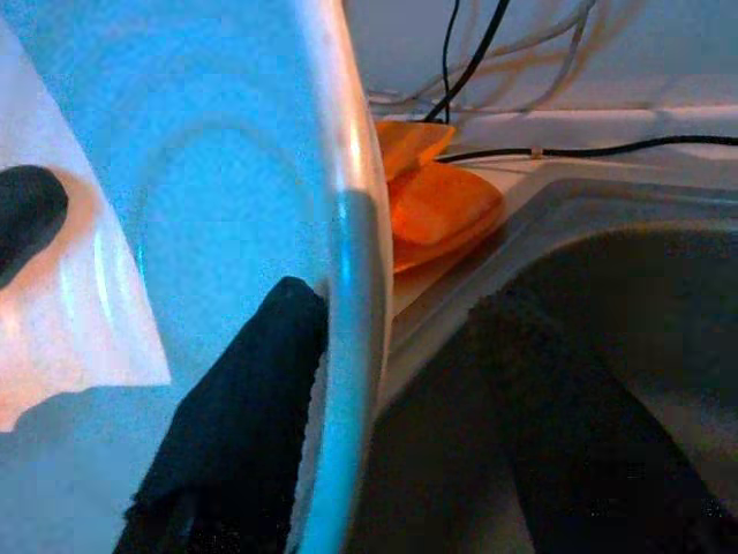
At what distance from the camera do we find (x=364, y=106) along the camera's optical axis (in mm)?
70

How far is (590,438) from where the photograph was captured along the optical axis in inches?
2.56

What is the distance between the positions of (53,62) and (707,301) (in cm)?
36.6

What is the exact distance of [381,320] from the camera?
7.1 cm

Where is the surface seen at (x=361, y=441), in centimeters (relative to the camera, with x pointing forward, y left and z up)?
(7.1, 0.1, -2.7)

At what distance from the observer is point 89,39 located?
0.13 m

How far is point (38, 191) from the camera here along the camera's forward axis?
13.4cm

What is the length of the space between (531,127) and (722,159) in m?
0.15

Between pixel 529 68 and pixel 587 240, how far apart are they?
189 millimetres

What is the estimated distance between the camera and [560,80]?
1.308ft

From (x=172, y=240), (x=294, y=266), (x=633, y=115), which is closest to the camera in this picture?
(x=294, y=266)

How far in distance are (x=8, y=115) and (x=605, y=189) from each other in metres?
0.36

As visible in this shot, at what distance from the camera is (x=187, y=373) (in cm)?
14.1

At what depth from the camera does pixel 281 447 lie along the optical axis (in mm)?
65

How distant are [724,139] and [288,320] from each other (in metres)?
0.39

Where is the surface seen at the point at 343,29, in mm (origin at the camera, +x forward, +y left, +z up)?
(68, 4, 36)

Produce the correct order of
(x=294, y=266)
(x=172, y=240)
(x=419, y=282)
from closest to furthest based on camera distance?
(x=294, y=266) → (x=172, y=240) → (x=419, y=282)

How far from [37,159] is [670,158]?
1.336ft

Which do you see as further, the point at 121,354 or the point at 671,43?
the point at 671,43

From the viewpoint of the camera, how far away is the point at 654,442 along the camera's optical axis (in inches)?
2.49

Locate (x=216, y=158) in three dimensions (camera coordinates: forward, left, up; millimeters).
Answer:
(125, 41, 30)

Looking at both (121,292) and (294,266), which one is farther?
(121,292)
